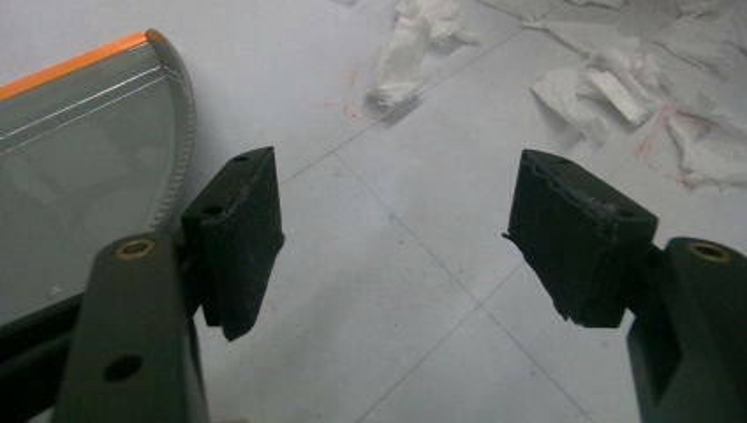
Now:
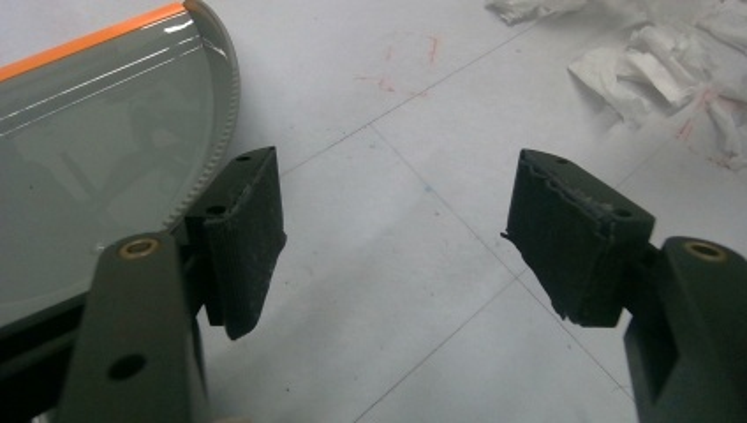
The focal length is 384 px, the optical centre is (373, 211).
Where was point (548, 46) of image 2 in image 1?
[511, 67]
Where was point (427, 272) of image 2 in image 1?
[391, 302]
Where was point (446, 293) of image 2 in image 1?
[410, 323]
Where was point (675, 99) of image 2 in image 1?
[634, 117]
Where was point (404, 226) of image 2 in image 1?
[368, 255]
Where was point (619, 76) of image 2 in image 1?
[579, 95]
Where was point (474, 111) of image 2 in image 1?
[438, 135]
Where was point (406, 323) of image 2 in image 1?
[370, 356]
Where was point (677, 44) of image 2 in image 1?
[633, 63]
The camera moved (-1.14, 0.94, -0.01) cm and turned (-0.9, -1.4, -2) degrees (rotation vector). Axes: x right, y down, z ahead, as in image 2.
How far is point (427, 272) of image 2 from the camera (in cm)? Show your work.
In image 1: (391, 302)
Lens distortion: small
Corrected for the turn = (391, 302) rotated by (0.9, 1.4, 2) degrees = (397, 297)
Parallax in x = 397 - 427 = -30 px
Pixels from centre = 397 - 373 = 24 px
Depth = (focal length × move right - pixels from centre × move ahead) / parallax = (384 × (-1.14) - 24 × (-0.01)) / (-30) = (-437.76 - (-0.24)) / (-30) = -437.52 / (-30) = 14.6 cm
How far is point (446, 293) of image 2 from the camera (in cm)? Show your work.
In image 1: (410, 323)
Lens distortion: small
Corrected for the turn = (410, 323) rotated by (0.9, 1.4, 2) degrees = (415, 318)
Parallax in x = 415 - 446 = -31 px
Pixels from centre = 415 - 373 = 42 px
Depth = (focal length × move right - pixels from centre × move ahead) / parallax = (384 × (-1.14) - 42 × (-0.01)) / (-31) = (-437.76 - (-0.42)) / (-31) = -437.34 / (-31) = 14.1 cm
